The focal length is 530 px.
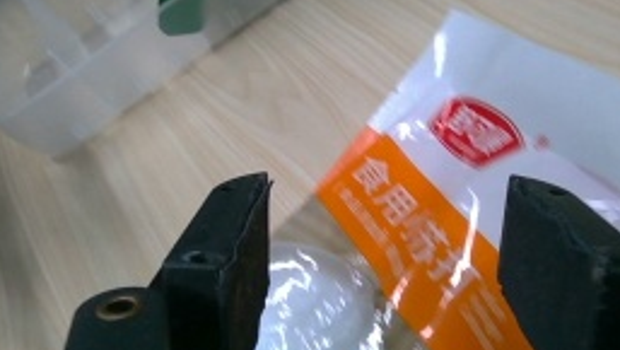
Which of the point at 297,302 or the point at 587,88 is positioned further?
the point at 297,302

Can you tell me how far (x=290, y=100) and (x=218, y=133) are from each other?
0.05 meters

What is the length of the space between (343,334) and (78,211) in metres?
0.21

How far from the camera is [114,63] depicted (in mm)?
325

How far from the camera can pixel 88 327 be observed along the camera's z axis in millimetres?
64

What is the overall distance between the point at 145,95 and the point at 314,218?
0.20 metres

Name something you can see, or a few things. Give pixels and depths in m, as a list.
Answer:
- pouch (575, 126): 0.154 m

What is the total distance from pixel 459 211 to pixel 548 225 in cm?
9.2

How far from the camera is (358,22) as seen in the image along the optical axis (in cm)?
32.9

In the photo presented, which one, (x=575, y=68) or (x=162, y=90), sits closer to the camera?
(x=575, y=68)

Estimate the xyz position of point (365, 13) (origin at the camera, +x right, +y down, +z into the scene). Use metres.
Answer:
(0.036, -0.103, 0.332)

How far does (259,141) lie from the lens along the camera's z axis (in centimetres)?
30.2

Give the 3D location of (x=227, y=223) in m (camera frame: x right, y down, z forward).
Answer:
(-0.013, 0.008, 0.083)

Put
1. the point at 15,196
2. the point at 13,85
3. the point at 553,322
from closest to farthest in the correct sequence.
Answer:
the point at 553,322, the point at 15,196, the point at 13,85

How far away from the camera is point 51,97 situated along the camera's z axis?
316 millimetres

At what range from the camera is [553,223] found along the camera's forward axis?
0.08 meters

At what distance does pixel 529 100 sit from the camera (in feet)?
0.57

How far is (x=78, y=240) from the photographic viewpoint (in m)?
0.31
